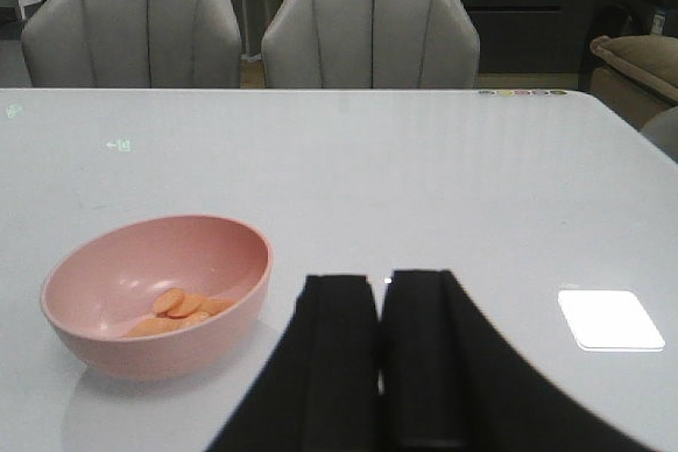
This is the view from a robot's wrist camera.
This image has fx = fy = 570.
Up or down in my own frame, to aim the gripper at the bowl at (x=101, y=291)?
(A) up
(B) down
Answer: B
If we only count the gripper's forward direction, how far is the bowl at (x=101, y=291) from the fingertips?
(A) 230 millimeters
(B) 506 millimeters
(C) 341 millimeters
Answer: A
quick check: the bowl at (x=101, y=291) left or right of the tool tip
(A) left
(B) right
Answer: A
